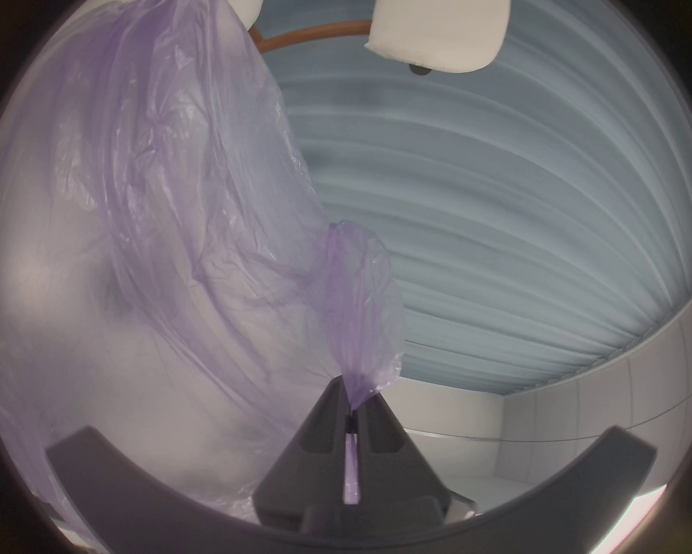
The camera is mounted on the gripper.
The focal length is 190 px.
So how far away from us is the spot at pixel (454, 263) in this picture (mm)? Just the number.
654
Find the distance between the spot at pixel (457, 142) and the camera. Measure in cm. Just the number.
36.0
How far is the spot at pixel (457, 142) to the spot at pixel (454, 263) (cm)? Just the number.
42.5
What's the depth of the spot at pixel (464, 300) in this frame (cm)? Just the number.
78.7
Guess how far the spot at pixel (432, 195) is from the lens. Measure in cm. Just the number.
47.8
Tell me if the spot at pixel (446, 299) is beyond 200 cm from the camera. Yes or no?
No
